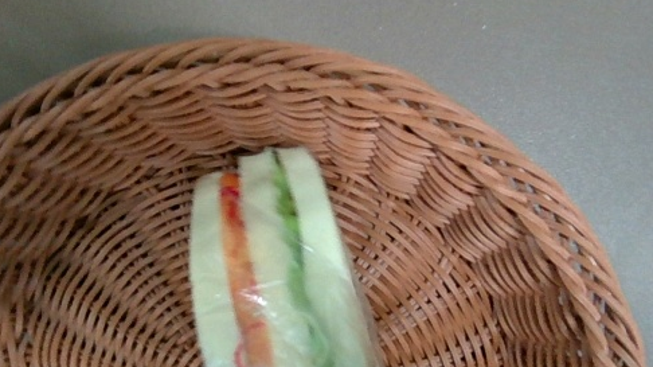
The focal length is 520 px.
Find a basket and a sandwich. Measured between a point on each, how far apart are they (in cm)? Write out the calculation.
Basket: at (489, 261), depth ≈ 20.1 cm
Sandwich: at (281, 342), depth ≈ 14.7 cm
Offset in the image plane ≈ 7.6 cm
Depth offset = 20.1 - 14.7 = 5.4 cm
Straight-line distance = √(offset in the image plane² + depth offset²) = √(7.6² + 5.4²) = 9.3 cm
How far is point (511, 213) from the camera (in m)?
0.173
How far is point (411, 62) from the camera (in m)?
0.215
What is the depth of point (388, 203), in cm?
21.2
